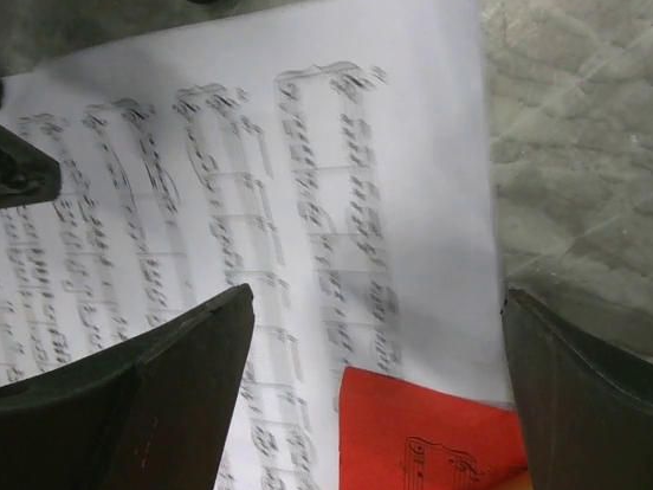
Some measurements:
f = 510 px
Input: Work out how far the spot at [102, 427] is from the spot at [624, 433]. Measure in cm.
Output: approx. 7.4 cm
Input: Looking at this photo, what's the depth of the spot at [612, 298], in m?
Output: approx. 0.133 m
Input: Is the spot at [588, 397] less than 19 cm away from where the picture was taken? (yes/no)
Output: yes
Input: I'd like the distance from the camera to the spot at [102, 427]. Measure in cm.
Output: approx. 8.0 cm
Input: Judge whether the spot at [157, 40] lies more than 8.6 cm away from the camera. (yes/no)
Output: yes
